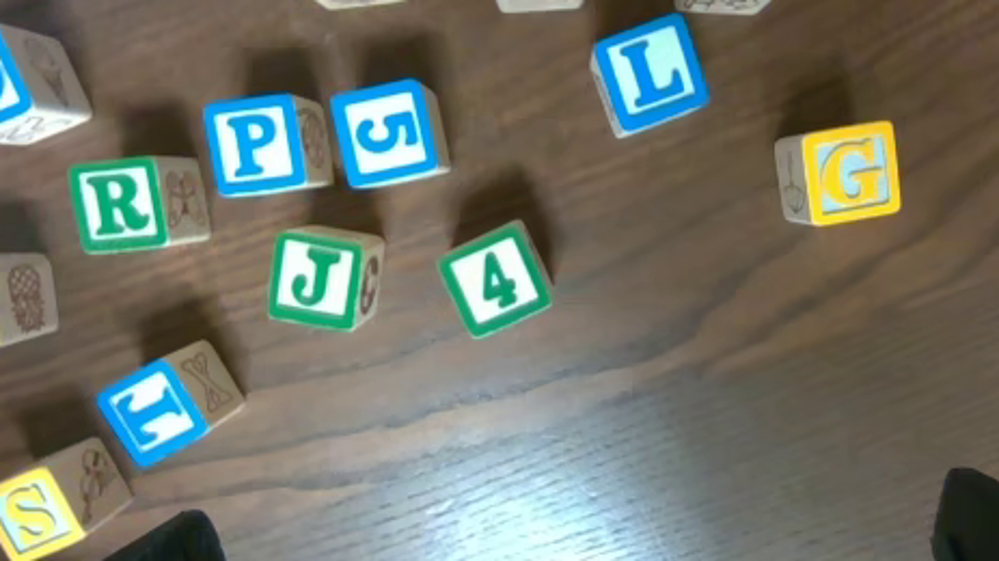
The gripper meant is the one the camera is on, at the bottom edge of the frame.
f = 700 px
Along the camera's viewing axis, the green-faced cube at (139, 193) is 23.0 cm out.
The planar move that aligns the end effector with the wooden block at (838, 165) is 9.0 cm to the right and 1.5 cm up.
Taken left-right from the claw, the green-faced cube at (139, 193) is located 13.9 cm to the left.
